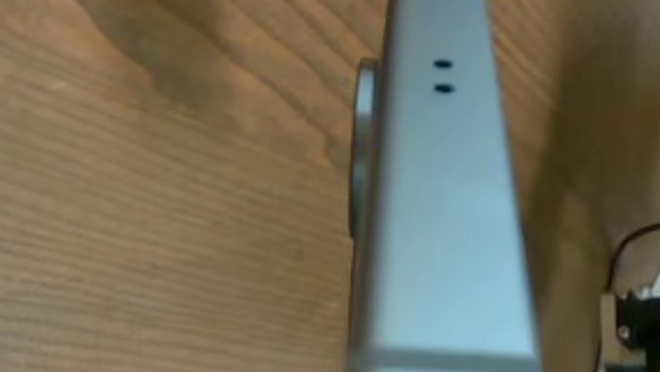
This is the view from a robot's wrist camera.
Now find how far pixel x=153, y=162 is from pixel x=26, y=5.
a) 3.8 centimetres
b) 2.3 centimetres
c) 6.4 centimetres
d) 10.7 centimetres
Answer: c)
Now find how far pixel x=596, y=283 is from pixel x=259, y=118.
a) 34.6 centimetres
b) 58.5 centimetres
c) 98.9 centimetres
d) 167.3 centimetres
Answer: a)
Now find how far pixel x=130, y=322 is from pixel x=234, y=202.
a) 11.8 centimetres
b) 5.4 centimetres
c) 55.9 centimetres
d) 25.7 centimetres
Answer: b)
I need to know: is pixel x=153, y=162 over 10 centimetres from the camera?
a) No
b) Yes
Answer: b)
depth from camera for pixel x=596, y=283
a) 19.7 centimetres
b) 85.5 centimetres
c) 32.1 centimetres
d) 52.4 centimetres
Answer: d)
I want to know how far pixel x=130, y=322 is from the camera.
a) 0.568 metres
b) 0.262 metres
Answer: b)
